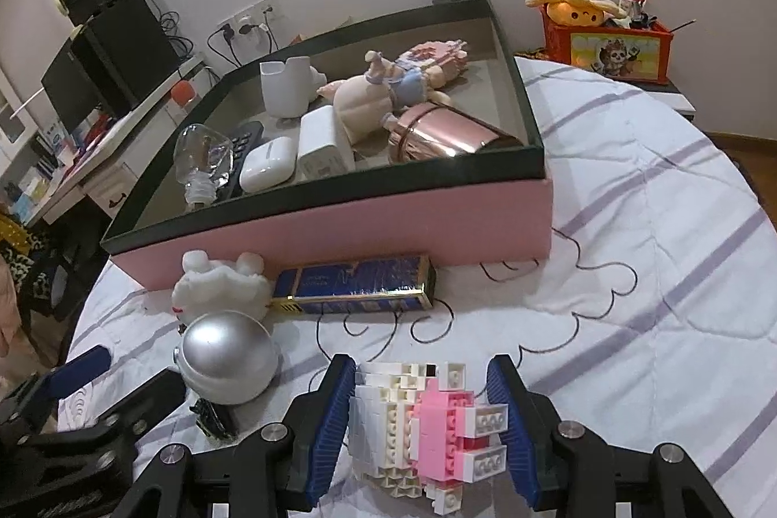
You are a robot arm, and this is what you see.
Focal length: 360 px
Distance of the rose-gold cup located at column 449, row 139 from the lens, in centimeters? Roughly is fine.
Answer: 14
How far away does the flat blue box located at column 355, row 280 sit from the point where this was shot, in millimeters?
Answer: 156
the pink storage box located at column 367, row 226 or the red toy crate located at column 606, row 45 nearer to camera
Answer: pink storage box
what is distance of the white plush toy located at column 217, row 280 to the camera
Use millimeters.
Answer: 141
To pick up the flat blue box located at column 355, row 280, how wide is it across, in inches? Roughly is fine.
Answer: 1
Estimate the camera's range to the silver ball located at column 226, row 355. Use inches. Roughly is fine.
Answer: 5
